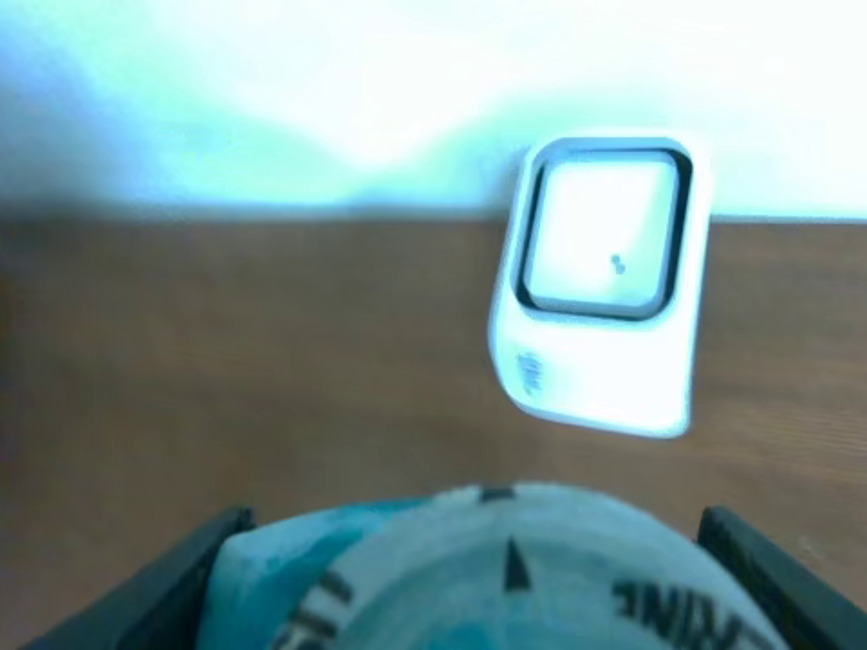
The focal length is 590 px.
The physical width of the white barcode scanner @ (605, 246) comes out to 91 mm.
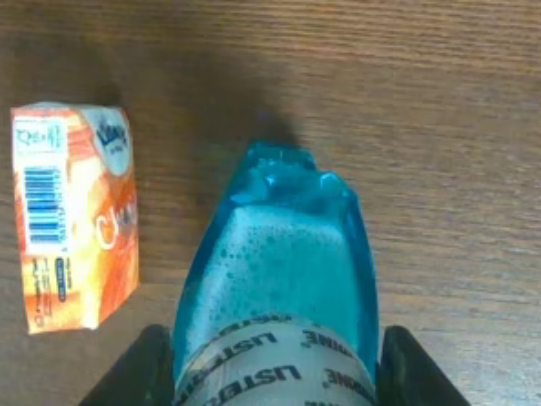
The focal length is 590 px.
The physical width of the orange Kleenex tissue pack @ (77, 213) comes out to 41 mm.
